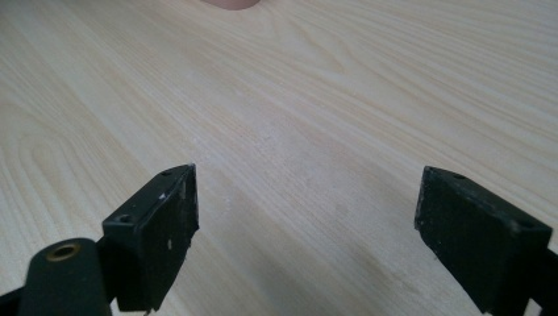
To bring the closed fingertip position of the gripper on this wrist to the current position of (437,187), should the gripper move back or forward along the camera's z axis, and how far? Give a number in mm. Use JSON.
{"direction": "back", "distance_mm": 27}

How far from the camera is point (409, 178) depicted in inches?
5.79

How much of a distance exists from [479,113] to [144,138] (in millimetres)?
197

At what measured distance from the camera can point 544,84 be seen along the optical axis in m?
0.176

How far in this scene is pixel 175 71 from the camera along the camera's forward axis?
0.194 meters

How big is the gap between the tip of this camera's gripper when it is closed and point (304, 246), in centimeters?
3.9

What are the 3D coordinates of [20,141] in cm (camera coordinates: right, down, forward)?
(-15.2, -1.0, 16.8)

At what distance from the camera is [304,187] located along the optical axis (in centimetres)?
14.6

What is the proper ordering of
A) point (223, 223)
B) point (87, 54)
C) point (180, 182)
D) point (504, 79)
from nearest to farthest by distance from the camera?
point (180, 182) → point (223, 223) → point (504, 79) → point (87, 54)

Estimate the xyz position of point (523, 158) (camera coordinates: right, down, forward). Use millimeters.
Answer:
(130, 1, 150)

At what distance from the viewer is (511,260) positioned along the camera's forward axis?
63mm

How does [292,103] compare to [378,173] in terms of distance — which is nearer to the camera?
[378,173]

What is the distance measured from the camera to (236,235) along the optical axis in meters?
0.135

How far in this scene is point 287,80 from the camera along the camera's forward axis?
18.6 cm

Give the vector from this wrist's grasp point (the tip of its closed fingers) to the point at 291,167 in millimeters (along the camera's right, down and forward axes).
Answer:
(-2, -1, 40)

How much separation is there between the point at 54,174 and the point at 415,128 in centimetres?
20.2

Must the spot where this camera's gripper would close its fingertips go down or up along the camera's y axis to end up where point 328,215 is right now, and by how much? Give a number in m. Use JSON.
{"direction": "down", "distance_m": 0.021}

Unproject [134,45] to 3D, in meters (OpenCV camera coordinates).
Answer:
(-0.106, -0.083, 0.210)

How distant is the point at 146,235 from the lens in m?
0.064

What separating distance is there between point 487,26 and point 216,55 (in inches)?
7.79

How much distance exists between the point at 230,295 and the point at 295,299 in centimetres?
2.7

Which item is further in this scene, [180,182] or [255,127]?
[255,127]

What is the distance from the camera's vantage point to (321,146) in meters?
0.158

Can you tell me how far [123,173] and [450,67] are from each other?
21.1 centimetres

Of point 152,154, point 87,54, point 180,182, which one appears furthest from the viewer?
point 87,54

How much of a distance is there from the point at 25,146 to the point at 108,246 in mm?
152

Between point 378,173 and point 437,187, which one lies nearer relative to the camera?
point 437,187
